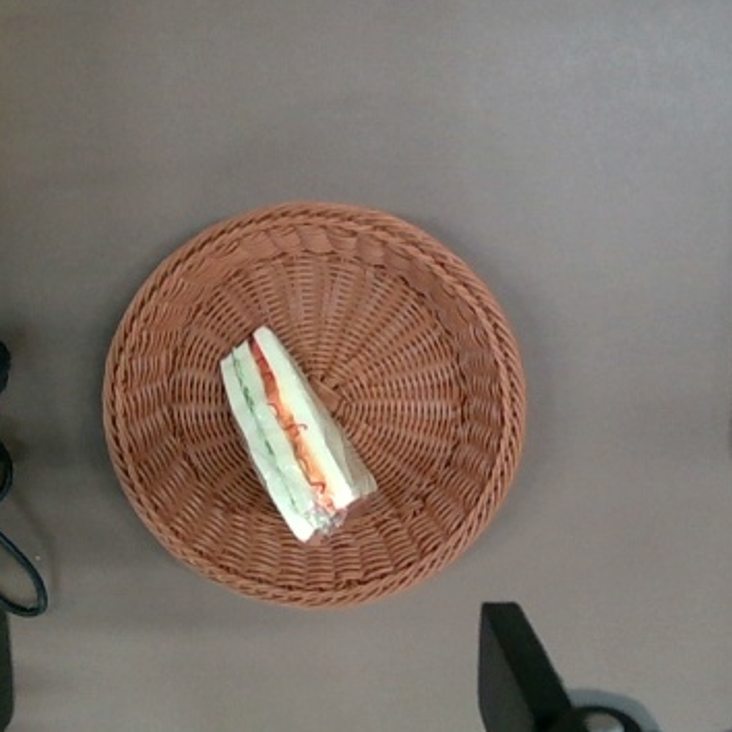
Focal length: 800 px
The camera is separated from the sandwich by 20.4 inches.
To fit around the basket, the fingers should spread 11.5 inches.
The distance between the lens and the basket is 23.2 inches.
